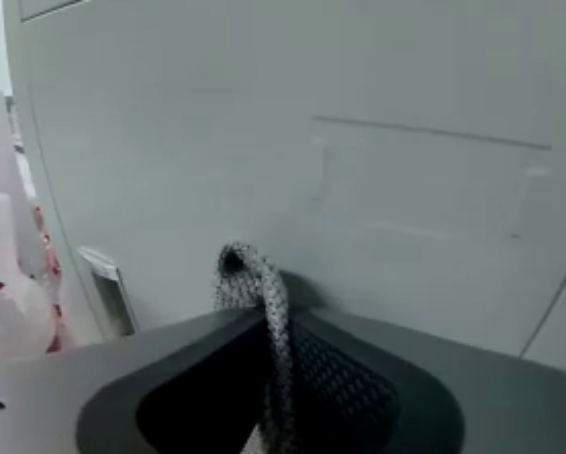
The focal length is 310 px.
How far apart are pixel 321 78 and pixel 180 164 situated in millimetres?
65

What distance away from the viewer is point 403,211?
8.8 cm

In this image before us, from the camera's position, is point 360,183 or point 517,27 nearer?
point 517,27

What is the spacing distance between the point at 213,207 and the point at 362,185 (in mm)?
58

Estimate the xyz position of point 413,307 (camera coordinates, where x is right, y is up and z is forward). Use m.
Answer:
(0.045, -0.029, 0.105)

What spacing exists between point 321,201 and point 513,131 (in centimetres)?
5.9

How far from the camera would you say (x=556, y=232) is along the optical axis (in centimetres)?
7.3

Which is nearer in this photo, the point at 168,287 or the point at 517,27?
the point at 517,27

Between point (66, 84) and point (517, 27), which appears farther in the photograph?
point (66, 84)

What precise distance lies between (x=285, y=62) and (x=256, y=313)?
8.3 centimetres

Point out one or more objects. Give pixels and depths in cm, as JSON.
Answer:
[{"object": "cloth", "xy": [283, 405], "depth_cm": 11.5}]

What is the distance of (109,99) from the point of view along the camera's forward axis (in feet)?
0.374

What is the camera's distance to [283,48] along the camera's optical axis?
0.077 m

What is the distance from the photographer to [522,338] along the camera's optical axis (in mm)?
95

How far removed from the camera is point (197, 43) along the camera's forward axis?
0.086 m

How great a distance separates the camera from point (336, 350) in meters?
0.086

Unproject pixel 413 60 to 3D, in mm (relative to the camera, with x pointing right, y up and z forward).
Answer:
(33, 40, 66)

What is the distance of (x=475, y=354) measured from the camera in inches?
2.86
